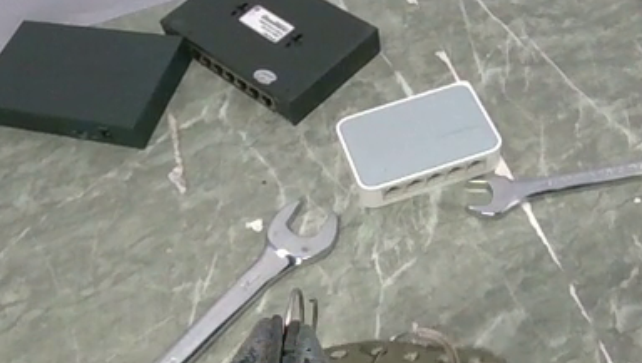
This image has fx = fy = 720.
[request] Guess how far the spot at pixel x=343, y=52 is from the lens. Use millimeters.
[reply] 567 millimeters
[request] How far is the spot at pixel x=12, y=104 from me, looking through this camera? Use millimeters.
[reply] 585 millimeters
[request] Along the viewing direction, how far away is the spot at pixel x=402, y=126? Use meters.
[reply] 0.518 meters
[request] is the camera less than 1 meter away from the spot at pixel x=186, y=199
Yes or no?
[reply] yes
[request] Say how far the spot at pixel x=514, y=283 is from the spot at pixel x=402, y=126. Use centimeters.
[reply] 13.7 centimeters
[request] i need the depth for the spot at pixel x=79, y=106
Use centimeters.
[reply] 57.3 centimeters
